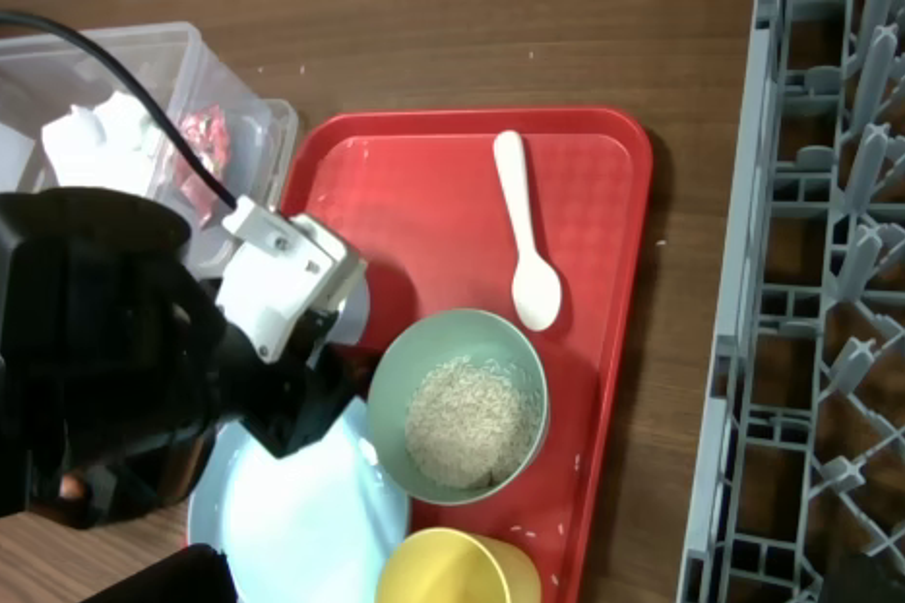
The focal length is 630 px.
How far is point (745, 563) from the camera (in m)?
0.34
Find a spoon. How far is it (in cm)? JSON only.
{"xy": [535, 280], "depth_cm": 42.1}
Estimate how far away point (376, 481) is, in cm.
43.0
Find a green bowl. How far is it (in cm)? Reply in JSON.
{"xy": [458, 332], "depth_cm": 40.5}
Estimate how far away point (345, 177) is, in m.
0.51
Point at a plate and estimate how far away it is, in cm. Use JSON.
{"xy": [303, 514], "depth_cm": 44.5}
